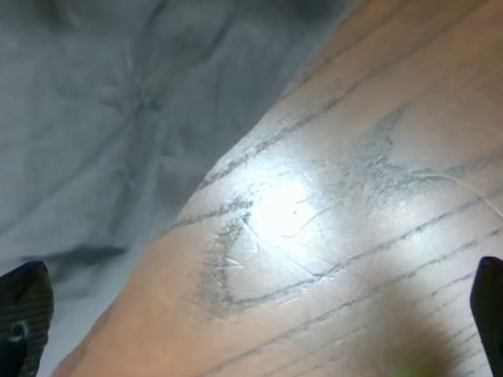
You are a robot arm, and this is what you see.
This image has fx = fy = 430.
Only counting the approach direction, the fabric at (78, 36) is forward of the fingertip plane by 0.086 metres.
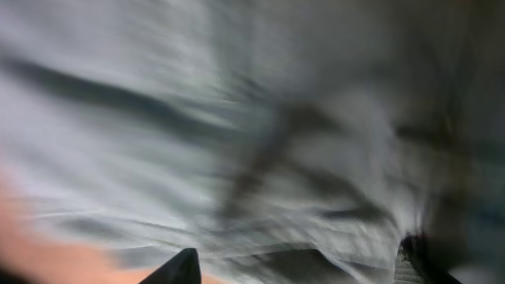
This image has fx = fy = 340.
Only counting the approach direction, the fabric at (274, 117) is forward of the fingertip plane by 0.031 metres.
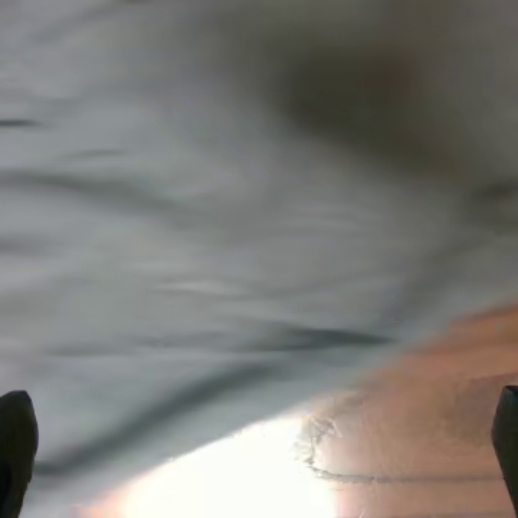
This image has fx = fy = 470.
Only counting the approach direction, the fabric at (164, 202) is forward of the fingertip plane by 0.172 metres.
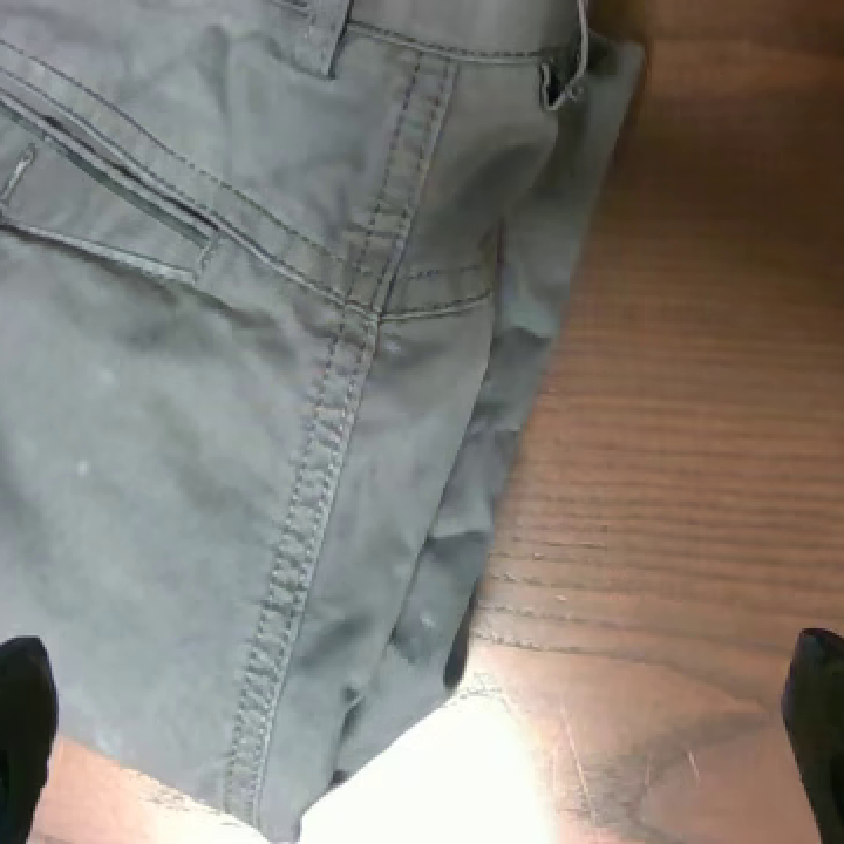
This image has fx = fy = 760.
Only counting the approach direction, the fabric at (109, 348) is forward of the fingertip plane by 0.143 metres.
